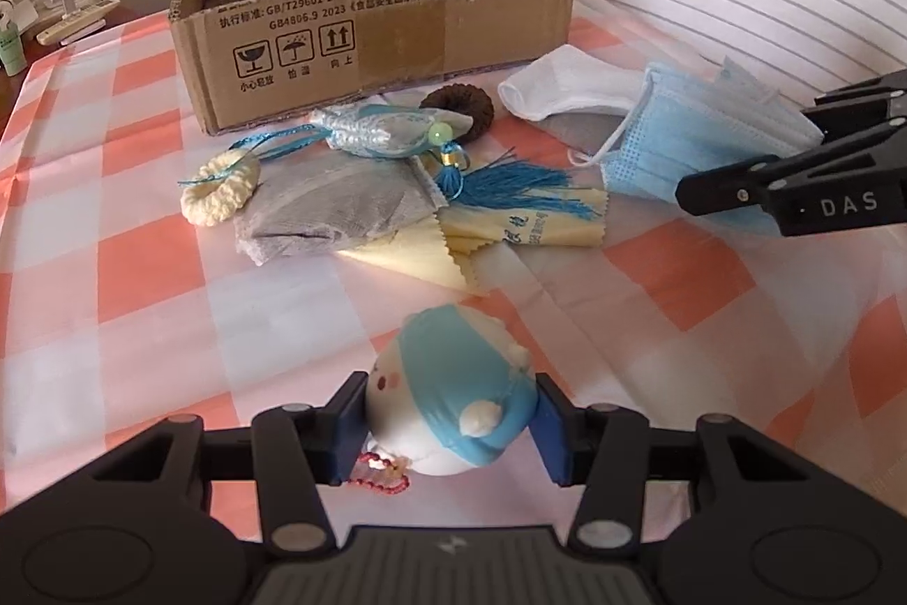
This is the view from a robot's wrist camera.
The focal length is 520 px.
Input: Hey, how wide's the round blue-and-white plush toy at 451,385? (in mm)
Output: Roughly 40 millimetres.
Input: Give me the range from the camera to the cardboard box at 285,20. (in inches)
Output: Somewhere near 9.7 inches.
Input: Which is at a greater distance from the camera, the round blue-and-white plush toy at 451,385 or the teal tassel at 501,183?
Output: Farther: the teal tassel
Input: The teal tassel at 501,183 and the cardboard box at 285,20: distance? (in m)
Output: It's about 0.146 metres.
